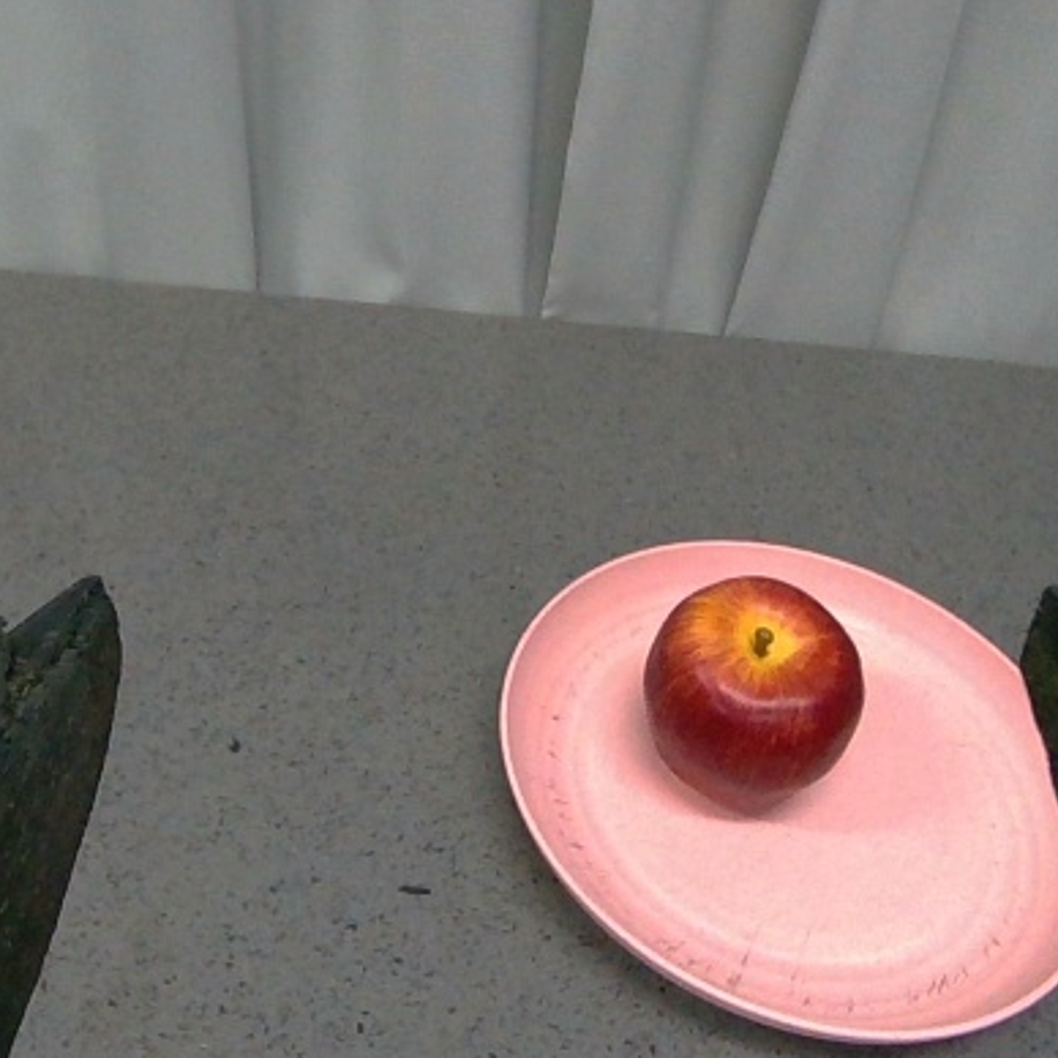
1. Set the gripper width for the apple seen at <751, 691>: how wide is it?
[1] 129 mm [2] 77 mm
[2]
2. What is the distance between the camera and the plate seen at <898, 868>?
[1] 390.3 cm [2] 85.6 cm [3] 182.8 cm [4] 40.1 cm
[4]
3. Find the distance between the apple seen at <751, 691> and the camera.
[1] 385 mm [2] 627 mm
[1]
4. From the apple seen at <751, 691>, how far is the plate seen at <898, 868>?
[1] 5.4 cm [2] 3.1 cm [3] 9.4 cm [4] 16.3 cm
[3]
